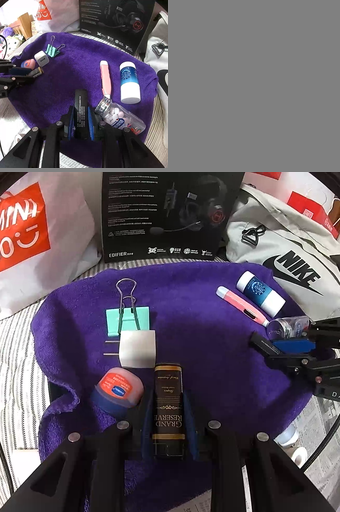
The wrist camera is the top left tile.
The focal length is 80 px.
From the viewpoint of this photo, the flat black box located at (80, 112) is 11.1 cm away.
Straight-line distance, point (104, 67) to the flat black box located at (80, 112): 9.7 cm.
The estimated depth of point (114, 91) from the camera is 13.9 cm.
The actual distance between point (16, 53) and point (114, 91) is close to 37.1 cm.
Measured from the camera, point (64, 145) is 8.9 cm away.
